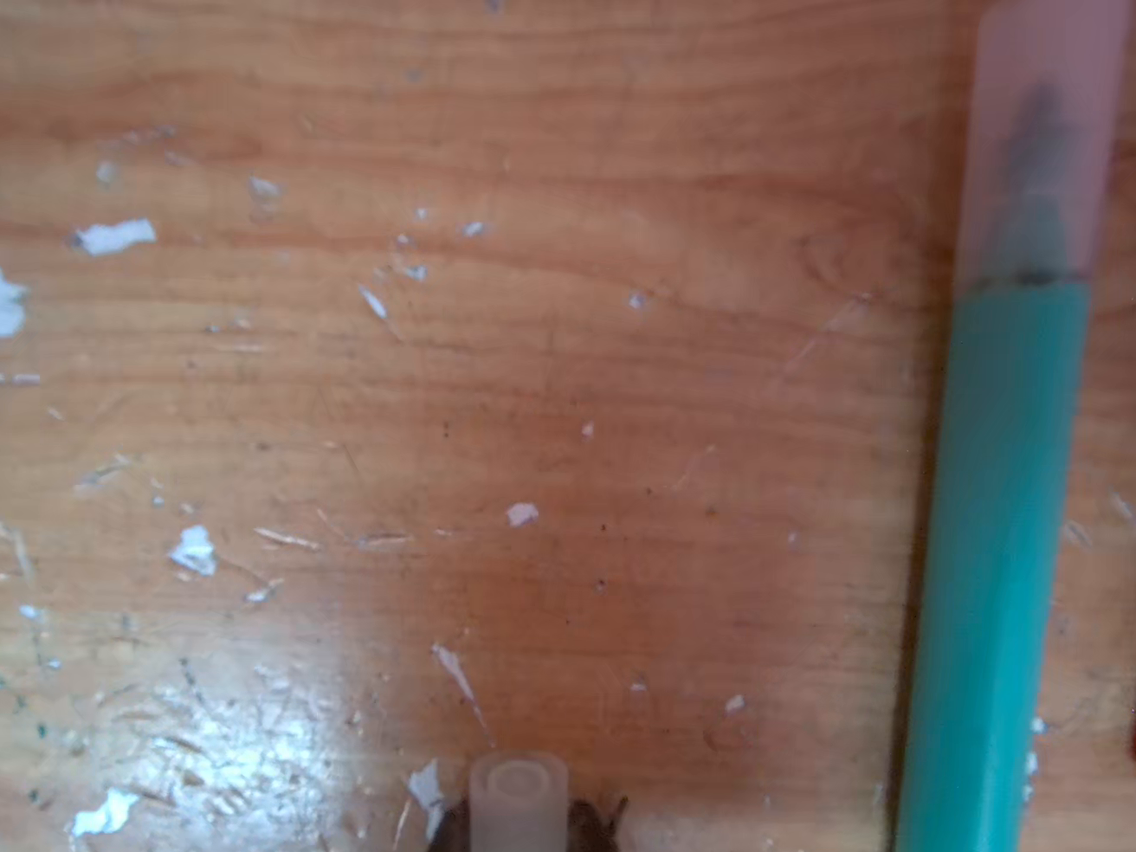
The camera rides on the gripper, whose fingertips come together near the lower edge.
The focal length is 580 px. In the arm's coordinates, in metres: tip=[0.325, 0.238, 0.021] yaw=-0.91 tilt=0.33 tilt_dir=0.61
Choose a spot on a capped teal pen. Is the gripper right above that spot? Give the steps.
Capped teal pen: pixel (996, 583)
Going straight down, the gripper lands at: (513, 835)
Offset right in the picture ≈ 0.070 m
Offset up in the picture ≈ 0.041 m
Picture right, in the arm's axes = (cos(yaw), sin(yaw)) = (cos(-0.91), sin(-0.91)) = (0.614, -0.790)
Picture up, in the arm's axes = (-sin(yaw), cos(yaw)) = (0.790, 0.614)
Move = offset right × picture right + offset up × picture up = 0.070 × (0.614, -0.790) + 0.041 × (0.790, 0.614) = (0.075, -0.030) m
Goal = tip + move = (0.325, 0.238) + (0.075, -0.030) = (0.400, 0.208) m
Length of the move = √(0.075² + (-0.030)²) = 0.081 m
Lined up (within 0.02 m)? 0.081 ≥ 0.02, so no
